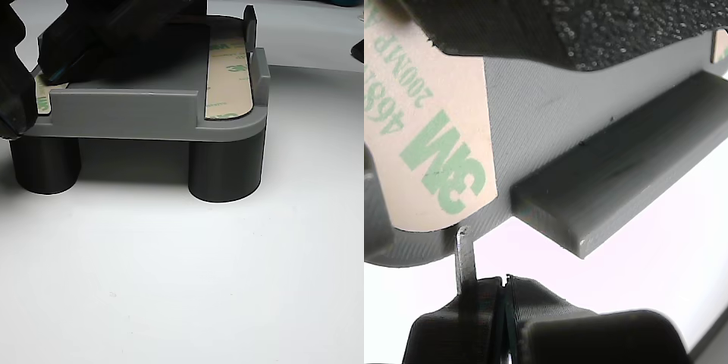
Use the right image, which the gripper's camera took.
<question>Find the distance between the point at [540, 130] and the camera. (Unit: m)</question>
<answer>Approx. 0.119 meters</answer>
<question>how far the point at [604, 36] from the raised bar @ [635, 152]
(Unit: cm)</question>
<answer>Approx. 7.1 centimeters</answer>
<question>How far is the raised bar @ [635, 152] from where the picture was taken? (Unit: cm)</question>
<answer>Approx. 13.0 centimeters</answer>
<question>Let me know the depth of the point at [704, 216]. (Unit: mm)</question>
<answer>Approx. 394 millimeters</answer>
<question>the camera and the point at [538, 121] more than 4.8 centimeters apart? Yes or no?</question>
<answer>Yes</answer>
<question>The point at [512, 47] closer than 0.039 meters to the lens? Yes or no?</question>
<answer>No</answer>
